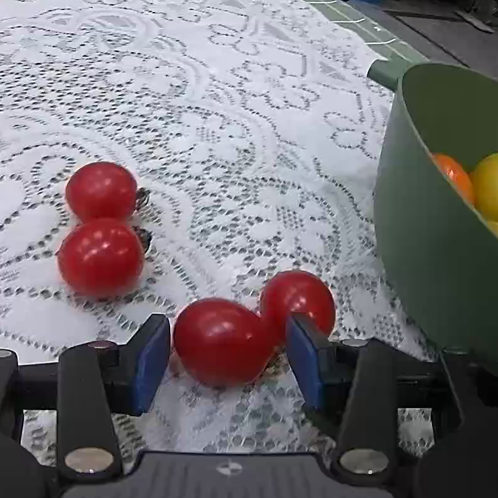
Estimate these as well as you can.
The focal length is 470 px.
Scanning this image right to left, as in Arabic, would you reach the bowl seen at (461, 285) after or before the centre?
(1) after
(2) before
2
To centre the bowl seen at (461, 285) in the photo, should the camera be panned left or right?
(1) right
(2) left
1
